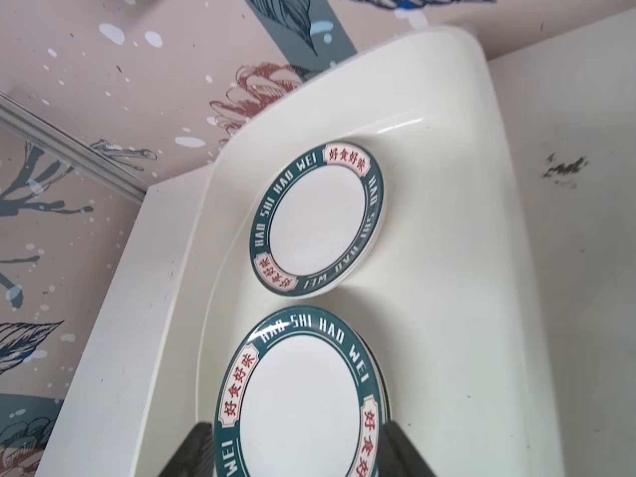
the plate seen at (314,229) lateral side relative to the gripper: right
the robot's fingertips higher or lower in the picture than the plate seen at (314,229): lower
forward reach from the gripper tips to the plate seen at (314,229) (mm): 289
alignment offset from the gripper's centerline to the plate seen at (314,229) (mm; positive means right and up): [27, -72]
